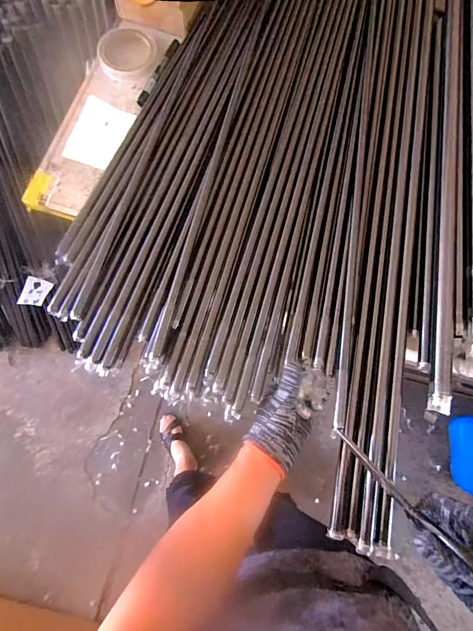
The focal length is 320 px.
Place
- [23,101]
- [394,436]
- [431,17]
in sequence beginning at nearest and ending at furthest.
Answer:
1. [394,436]
2. [431,17]
3. [23,101]

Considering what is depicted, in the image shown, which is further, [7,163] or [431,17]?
[7,163]

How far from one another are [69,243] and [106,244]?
53 millimetres

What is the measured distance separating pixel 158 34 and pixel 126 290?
449mm

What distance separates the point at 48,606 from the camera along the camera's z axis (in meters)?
1.004

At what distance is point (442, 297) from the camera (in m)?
0.419

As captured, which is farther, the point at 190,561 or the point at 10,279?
the point at 10,279

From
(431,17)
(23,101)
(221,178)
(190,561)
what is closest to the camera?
(190,561)

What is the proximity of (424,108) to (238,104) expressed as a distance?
294 millimetres

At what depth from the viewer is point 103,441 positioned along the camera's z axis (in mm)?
1151

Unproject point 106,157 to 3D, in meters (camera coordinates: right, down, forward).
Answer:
(-0.203, -0.247, 0.499)

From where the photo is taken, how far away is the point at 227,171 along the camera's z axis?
0.478 metres

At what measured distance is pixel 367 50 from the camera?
541 millimetres

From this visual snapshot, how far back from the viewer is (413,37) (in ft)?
1.773

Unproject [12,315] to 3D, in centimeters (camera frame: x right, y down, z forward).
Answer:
(-76.1, -0.1, 108.0)

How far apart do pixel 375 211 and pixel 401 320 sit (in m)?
0.175

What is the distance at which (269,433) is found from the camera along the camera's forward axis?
38.7 cm

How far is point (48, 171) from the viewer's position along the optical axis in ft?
1.609

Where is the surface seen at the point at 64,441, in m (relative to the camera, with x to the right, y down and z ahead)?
(-0.625, 0.458, 1.159)

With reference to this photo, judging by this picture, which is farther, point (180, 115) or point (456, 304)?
point (180, 115)

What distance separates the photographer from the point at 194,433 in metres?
1.170

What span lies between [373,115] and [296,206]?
0.214 m

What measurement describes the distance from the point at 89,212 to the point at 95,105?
186 millimetres
